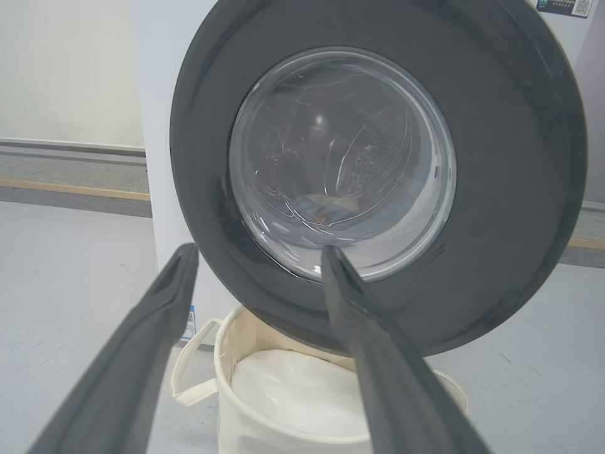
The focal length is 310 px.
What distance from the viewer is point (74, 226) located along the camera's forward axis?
1.111 metres

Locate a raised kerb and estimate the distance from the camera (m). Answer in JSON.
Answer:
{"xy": [7, 183], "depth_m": 1.187}

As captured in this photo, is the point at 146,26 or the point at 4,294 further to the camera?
the point at 4,294

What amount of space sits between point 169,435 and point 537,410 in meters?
0.758

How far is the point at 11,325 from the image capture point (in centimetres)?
69.6

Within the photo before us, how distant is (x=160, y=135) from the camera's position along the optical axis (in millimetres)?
449

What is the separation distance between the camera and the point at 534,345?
0.863 metres

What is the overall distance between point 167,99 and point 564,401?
3.307 ft

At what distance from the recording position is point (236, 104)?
424 millimetres

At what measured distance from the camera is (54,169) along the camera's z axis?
50.20 inches

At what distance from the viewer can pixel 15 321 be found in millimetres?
710

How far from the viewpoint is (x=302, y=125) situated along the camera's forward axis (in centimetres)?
46.7

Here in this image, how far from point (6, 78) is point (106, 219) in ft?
2.684

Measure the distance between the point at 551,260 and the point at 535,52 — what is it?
0.581 ft

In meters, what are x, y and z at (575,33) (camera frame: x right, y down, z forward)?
(0.337, -0.239, 0.388)

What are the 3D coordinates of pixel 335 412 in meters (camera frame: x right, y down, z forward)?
(0.055, 0.306, 0.524)

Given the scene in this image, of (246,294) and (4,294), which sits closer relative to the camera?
(246,294)

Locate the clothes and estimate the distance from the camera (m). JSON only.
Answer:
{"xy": [324, 207], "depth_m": 0.522}

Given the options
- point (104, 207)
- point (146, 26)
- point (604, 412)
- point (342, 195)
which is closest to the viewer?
point (146, 26)
